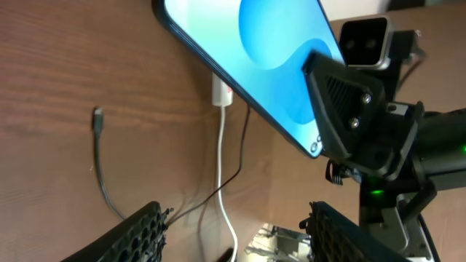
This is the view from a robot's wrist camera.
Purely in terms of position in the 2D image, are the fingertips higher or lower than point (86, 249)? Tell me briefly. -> In the 2D image, the fingertips appear higher than point (86, 249).
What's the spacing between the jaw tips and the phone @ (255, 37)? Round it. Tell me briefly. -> I estimate 8 cm.
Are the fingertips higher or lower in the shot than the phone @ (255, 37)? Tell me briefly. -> In the shot, the fingertips appear lower than the phone @ (255, 37).
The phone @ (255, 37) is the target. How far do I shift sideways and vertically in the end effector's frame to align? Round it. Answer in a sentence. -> Move the gripper 1 cm to the right and 6 cm up.
